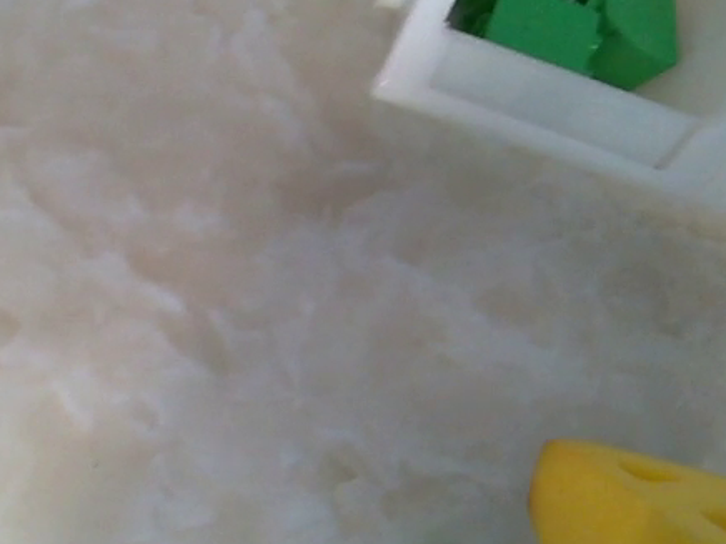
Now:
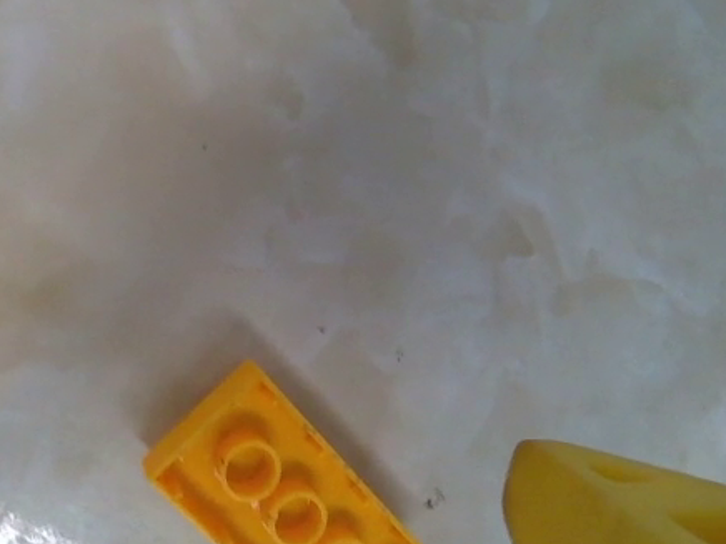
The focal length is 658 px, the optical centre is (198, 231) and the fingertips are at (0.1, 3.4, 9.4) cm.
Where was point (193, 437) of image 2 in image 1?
out of view
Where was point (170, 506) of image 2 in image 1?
out of view
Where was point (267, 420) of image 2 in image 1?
out of view
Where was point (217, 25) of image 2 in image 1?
[88, 381]
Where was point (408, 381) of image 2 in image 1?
out of view
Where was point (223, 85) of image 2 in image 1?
[101, 419]
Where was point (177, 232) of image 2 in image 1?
[89, 529]
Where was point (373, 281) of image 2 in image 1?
[238, 529]
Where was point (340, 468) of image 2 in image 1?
out of view
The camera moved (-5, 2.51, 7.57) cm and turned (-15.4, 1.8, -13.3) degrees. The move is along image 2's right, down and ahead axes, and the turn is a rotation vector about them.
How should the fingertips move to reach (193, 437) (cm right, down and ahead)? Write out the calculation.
Same point in image 1: out of view, so can't triangulate
Estimated depth ≈ 13.2 cm
Right of the camera = (x - centre x) * depth / focal length = (193 - 198) * 13.2 / 658 = -0.1 cm
Down from the camera = (y - centre y) * depth / focal length = (437 - 231) * 13.2 / 658 = 4.1 cm
Offset = (right, down, depth) - fingertips = (-0.1, 4.1, 13.2) - (0.1, 3.4, 9.4) = (-0.2, 0.7, 3.8) cm
Between the fingers? no
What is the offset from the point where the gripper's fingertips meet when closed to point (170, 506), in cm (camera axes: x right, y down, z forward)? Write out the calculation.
Same point in image 1: out of view, so can't triangulate
Estimated depth ≈ 14.6 cm
Right of the camera = (x - centre x) * depth / focal length = (170 - 198) * 14.6 / 658 = -0.6 cm
Down from the camera = (y - centre y) * depth / focal length = (506 - 231) * 14.6 / 658 = 6.1 cm
Offset = (right, down, depth) - fingertips = (-0.6, 6.1, 14.6) - (0.1, 3.4, 9.4) = (-0.7, 2.7, 5.2) cm
Between the fingers? no
